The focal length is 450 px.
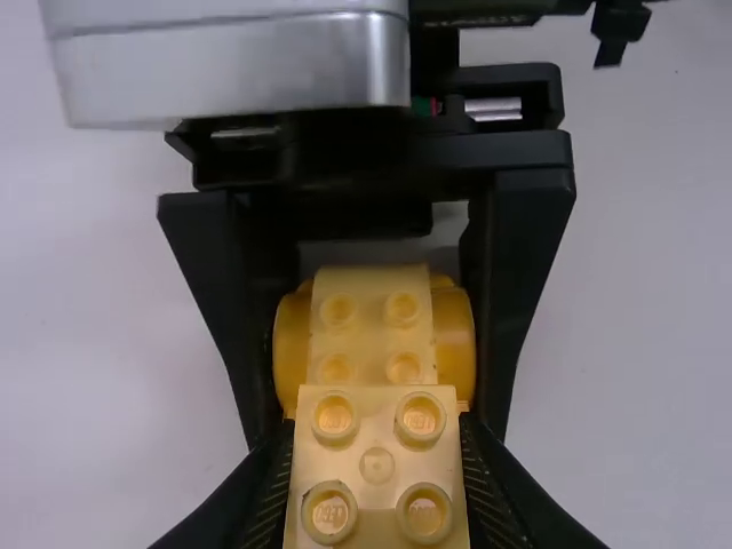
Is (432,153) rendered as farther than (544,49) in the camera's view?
No

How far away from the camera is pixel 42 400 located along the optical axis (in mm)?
149

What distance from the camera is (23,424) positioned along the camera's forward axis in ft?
0.48

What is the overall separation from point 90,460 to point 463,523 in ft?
0.40

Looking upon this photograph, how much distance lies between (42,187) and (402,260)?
0.551ft

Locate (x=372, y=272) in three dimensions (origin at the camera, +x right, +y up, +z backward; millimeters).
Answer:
(-1, 2, -119)

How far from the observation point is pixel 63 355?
158 mm

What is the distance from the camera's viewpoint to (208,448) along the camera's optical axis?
0.455ft

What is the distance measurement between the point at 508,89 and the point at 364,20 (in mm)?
73

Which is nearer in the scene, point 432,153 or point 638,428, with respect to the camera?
point 432,153

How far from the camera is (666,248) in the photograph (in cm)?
17.1

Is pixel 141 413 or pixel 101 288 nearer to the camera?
pixel 141 413

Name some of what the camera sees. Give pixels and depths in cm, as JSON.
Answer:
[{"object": "yellow four-stud brick", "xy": [378, 463], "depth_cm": 8.2}]

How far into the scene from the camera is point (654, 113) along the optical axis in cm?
21.1

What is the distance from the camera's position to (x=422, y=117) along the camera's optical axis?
0.347 ft

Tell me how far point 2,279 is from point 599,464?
8.90 inches

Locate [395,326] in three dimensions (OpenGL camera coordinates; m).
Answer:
(0.005, -0.011, -0.107)

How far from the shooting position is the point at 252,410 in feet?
0.39
